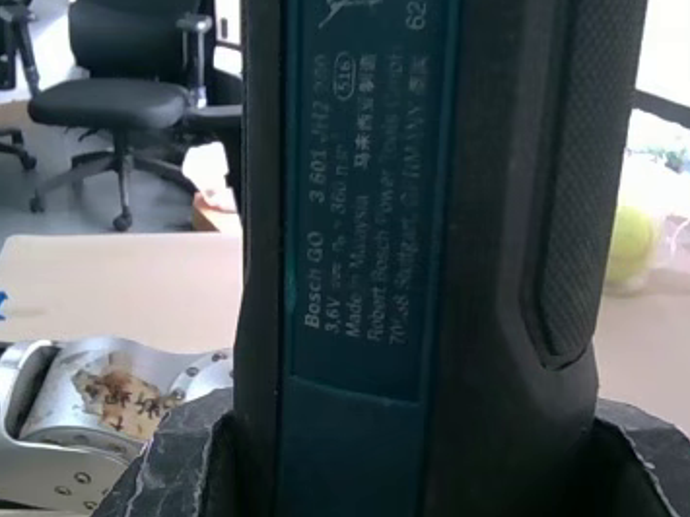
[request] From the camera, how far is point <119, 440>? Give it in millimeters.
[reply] It's roughly 263 mm from the lens.
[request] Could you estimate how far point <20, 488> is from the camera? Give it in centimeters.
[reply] Estimated at 26.9 cm.
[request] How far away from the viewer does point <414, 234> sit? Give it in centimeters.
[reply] Point <414, 234> sits about 6.2 cm away.
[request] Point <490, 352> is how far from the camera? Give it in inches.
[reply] 2.5 in or so.
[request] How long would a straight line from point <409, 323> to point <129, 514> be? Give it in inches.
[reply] ~1.2 in
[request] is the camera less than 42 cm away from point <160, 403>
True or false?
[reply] true
